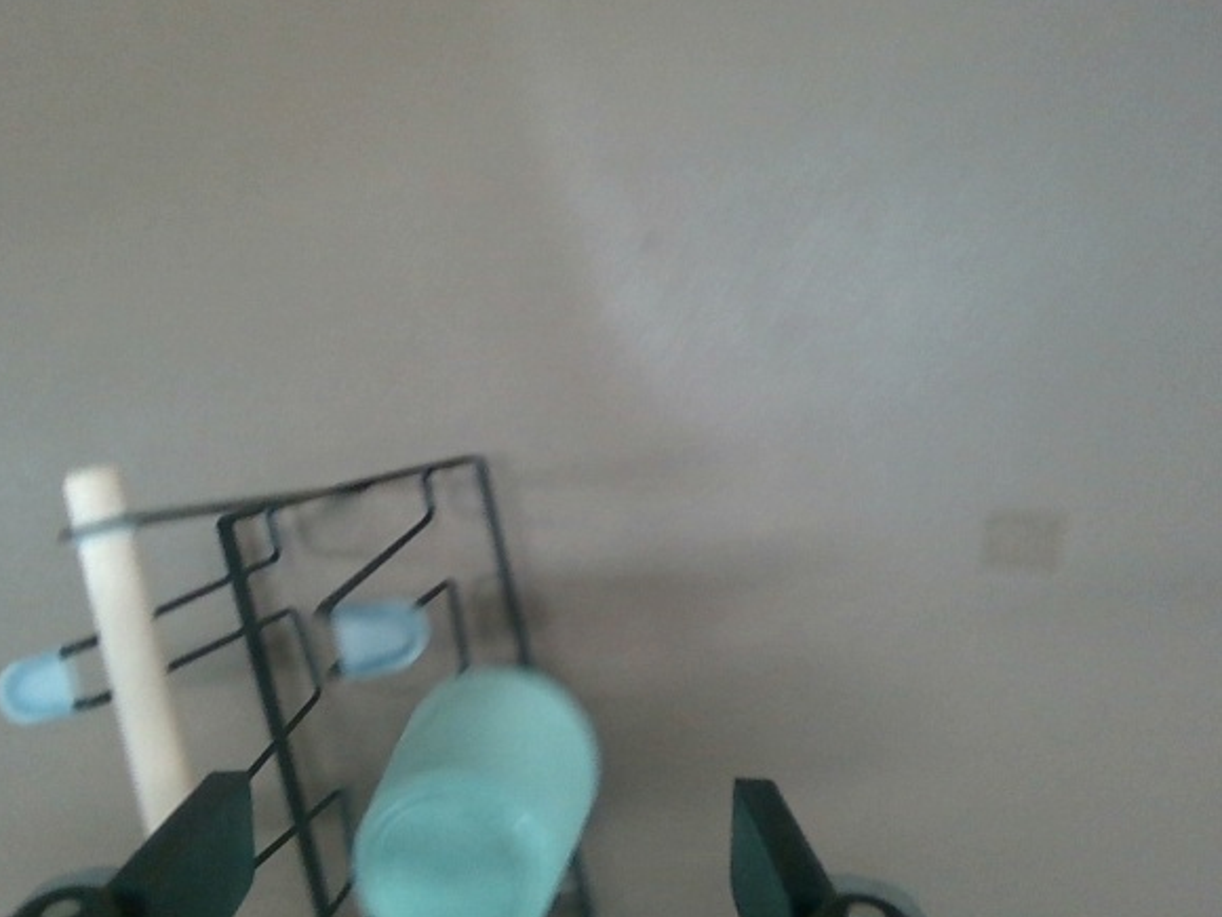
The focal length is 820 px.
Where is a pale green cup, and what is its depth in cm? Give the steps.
Pixel: (475, 818)
Opposite edges: (384, 774), (570, 863)
Size in the image = sqrt((570 - 384)^2 + (863 - 774)^2) = 206 px
Real size: about 6.0 cm
Depth = focal length * real size / size in the image = 820 * 6.0 / 206 = 23.9 cm
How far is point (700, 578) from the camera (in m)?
0.358
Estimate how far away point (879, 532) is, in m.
0.344
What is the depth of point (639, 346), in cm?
35.4
